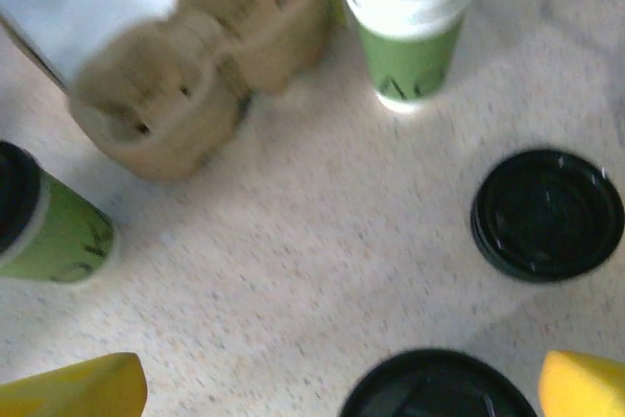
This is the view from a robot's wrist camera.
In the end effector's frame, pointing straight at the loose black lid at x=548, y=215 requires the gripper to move down.
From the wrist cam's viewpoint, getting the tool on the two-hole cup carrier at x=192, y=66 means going up.
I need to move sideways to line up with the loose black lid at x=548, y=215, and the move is 14.3 cm right.
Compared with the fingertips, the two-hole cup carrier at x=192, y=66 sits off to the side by 10.8 cm left.
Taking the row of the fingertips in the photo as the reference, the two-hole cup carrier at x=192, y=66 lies above it.
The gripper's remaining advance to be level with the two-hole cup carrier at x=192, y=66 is 25.3 cm.
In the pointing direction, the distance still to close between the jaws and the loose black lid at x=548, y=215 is 18.2 cm.
